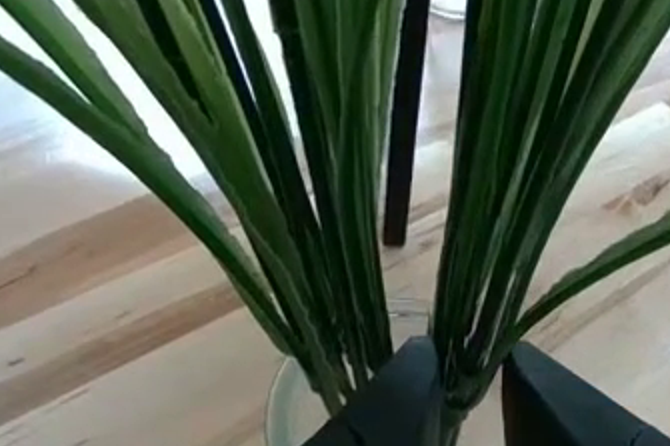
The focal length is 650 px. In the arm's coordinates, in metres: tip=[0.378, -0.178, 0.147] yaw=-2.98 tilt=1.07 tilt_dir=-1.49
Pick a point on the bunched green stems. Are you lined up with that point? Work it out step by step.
Bunched green stems: pixel (353, 133)
Where the gripper would land if lowered vertically: (474, 378)
Error right in the picture ≈ -0.024 m
Error up in the picture ≈ 0.022 m
Picture right, in the arm's axes = (cos(yaw), sin(yaw)) = (cos(-2.98), sin(-2.98)) = (-0.987, -0.161)
Picture up, in the arm's axes = (-sin(yaw), cos(yaw)) = (0.161, -0.987)
Move = error right × picture right + error up × picture up = -0.024 × (-0.987, -0.161) + 0.022 × (0.161, -0.987) = (0.027, -0.018) m
New position = tip + move = (0.378, -0.178) + (0.027, -0.018) = (0.405, -0.196) m
Length of the move = √(0.027² + (-0.018)²) = 0.032 m
Lined up (within 0.02 m)? 0.032 ≥ 0.02, so no
